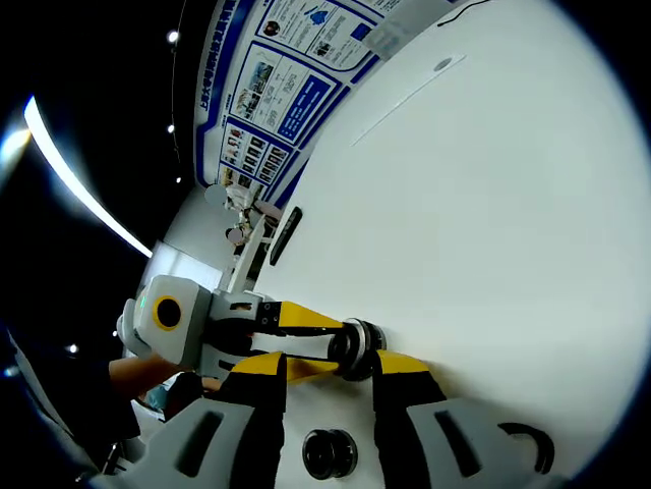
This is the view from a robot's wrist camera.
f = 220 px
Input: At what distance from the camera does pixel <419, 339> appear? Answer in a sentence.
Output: In this image, the depth of pixel <419, 339> is roughly 10.7 centimeters.
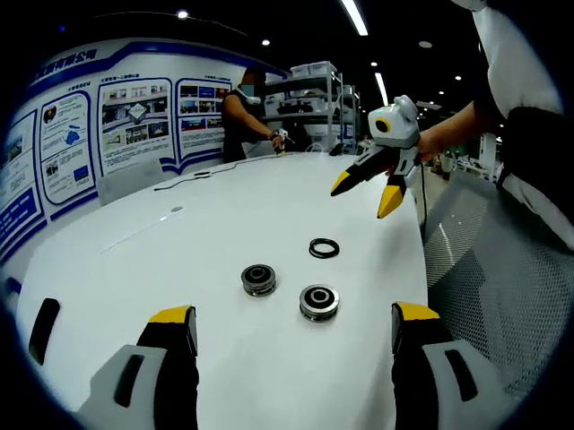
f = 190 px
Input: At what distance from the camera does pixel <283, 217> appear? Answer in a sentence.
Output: In this image, the depth of pixel <283, 217> is roughly 40.9 centimeters.
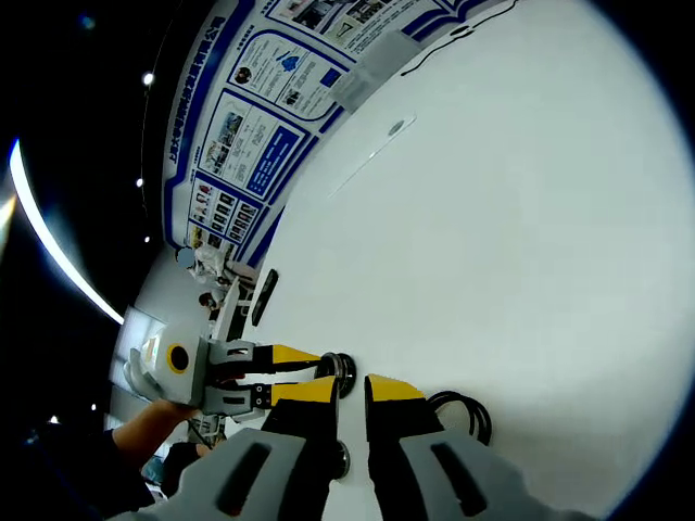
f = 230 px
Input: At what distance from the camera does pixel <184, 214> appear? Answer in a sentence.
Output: In this image, the depth of pixel <184, 214> is roughly 272.7 centimeters.
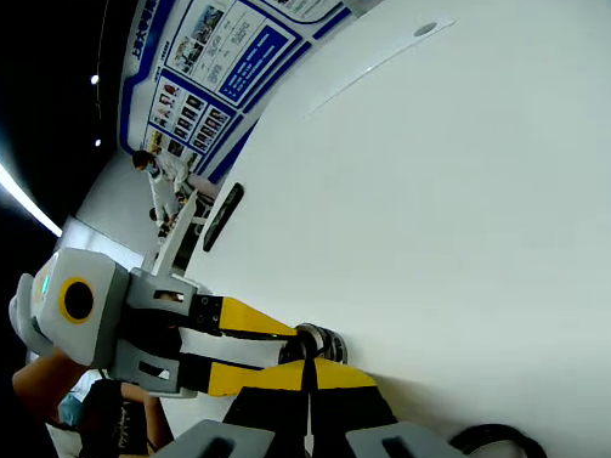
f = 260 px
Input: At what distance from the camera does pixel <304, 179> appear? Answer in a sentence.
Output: In this image, the depth of pixel <304, 179> is roughly 29.5 centimeters.
